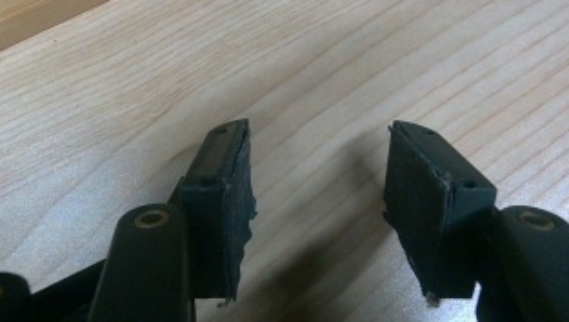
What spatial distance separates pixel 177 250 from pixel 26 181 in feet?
0.24

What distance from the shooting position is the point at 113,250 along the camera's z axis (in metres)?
0.06

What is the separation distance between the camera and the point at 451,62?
12.4cm

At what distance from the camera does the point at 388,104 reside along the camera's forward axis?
0.12 m

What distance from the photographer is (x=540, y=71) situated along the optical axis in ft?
0.40

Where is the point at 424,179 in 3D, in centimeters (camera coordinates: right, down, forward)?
(2.7, 0.3, 7.7)

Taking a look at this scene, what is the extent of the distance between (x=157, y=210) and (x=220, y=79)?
60 mm

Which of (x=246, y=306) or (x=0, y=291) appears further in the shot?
(x=246, y=306)

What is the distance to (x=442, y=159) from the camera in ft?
0.25

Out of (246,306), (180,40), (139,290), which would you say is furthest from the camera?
(180,40)

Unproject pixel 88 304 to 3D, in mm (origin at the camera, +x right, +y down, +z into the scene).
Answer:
(-32, 23, 65)

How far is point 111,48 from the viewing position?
124mm

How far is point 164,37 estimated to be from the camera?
0.13 meters

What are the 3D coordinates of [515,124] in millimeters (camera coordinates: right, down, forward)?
(69, -11, 117)

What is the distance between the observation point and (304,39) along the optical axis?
12.6 cm

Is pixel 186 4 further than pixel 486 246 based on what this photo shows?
Yes

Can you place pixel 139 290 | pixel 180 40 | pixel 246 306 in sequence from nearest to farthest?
pixel 139 290 → pixel 246 306 → pixel 180 40

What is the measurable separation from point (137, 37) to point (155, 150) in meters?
0.04

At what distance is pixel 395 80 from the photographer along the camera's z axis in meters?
0.12

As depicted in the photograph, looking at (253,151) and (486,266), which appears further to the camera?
(253,151)

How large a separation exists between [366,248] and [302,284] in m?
0.02

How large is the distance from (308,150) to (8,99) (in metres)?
0.09

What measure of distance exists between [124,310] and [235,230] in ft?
0.10
